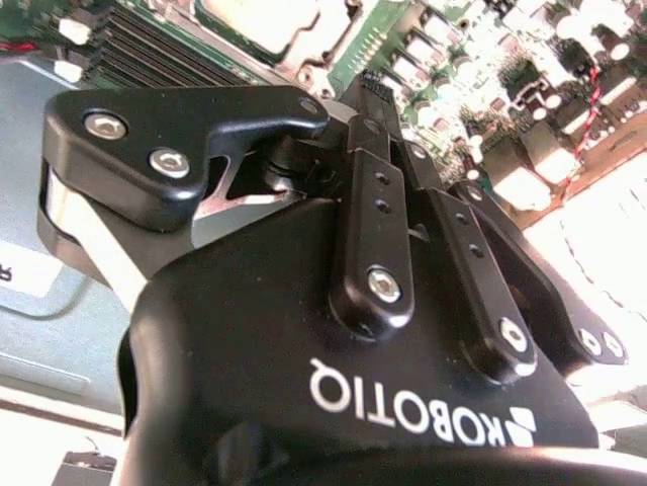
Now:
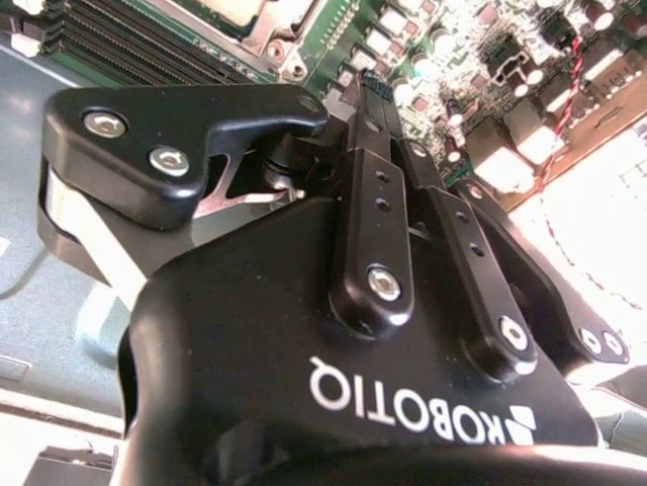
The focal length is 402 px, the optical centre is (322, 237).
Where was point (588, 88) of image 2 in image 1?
[603, 111]
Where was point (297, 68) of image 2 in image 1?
[325, 91]
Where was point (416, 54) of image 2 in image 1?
[439, 79]
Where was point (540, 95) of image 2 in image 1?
[557, 117]
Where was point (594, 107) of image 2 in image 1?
[610, 130]
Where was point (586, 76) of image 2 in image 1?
[602, 101]
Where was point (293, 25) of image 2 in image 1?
[324, 53]
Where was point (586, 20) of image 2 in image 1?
[602, 49]
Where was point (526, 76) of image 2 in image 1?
[544, 100]
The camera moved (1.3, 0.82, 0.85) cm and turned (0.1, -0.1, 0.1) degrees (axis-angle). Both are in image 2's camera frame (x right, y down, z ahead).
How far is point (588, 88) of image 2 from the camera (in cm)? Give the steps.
In image 1: (603, 111)
Lens distortion: small
With the camera's turn undone = (603, 111) rotated by (-0.1, 0.1, -0.1) degrees = (604, 111)
Parallax in y = 111 - 88 = 23 px
Pixels from centre = 111 - 237 = -126 px
Depth = (focal length * move down - pixels from centre * move ahead) / parallax = (402 * 0.82 - (-126) * 0.85) / 23 = (329.64 - (-107.1)) / 23 = 436.74 / 23 = 19.0 cm
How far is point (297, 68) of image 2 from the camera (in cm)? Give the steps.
In image 1: (325, 91)
Lens distortion: small
With the camera's turn undone = (325, 91) rotated by (-0.1, 0.1, -0.1) degrees = (325, 92)
Parallax in x = 325 - 297 = 28 px
Pixels from centre = 325 - 322 = 3 px
Depth = (focal length * move right - pixels from centre * move ahead) / parallax = (402 * 1.3 - 3 * 0.85) / 28 = (522.6 - 2.55) / 28 = 520.05 / 28 = 18.6 cm
